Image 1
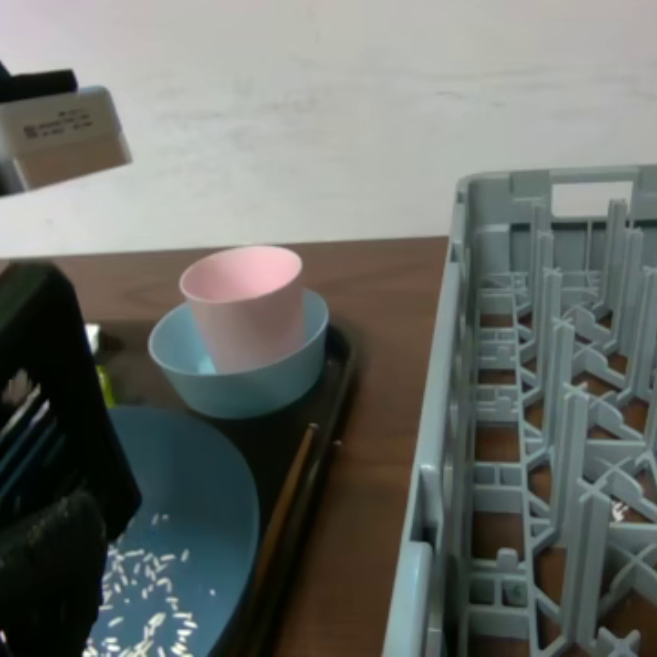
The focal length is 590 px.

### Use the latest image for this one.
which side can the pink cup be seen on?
left

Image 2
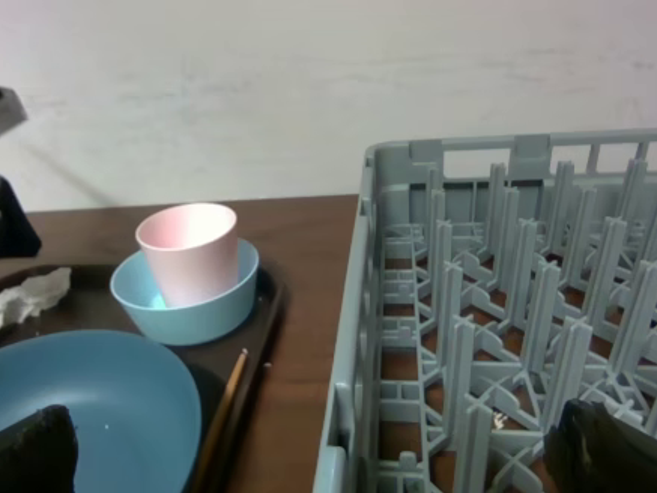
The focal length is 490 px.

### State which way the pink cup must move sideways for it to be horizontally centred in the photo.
right

